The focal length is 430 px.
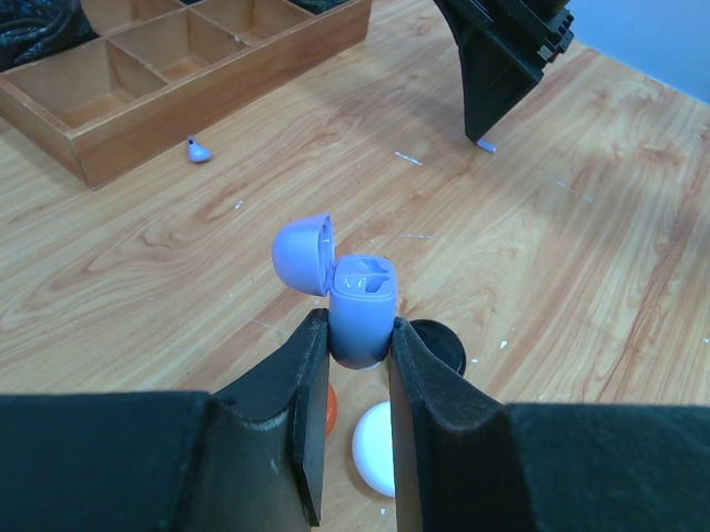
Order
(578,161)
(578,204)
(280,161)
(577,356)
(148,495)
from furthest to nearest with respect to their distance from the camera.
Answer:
(578,161), (578,204), (280,161), (577,356), (148,495)

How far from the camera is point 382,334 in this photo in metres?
0.129

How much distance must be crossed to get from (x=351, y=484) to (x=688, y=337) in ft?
0.897

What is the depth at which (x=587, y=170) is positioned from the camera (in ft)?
1.377

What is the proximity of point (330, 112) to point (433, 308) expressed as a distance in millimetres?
222

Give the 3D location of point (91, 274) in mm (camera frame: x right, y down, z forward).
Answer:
(-175, 3, 279)

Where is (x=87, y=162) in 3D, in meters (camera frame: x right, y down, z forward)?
(-0.191, -0.075, 0.297)

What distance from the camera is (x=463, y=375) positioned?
263 mm

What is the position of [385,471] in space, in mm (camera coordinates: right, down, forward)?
(12, 103, 220)

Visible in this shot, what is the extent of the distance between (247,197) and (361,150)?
11.3cm

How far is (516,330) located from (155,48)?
1.279ft

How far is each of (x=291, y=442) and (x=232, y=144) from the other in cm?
33.7

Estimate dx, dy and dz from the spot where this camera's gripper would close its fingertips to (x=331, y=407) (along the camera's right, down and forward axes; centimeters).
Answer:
(-1.6, 5.6, 8.6)

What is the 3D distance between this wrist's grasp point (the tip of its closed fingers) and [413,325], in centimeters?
12.7

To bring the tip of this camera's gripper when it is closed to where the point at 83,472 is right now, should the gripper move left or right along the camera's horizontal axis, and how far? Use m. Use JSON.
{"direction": "left", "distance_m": 0.019}

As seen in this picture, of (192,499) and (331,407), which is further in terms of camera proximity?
(331,407)

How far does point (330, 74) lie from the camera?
1.467 ft

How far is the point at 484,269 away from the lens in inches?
12.96

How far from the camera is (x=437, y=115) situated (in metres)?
0.434

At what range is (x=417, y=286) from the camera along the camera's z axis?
1.021ft

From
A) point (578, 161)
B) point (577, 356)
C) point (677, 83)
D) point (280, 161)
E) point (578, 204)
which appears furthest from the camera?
point (677, 83)

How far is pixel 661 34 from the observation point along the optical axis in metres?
0.593

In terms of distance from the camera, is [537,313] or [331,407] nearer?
[331,407]

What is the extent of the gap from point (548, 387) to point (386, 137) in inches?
9.96

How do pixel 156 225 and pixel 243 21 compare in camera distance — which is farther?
pixel 243 21

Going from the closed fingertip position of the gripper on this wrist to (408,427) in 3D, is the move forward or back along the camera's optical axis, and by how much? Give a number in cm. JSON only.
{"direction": "back", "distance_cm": 7.5}

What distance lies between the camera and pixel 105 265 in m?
0.284
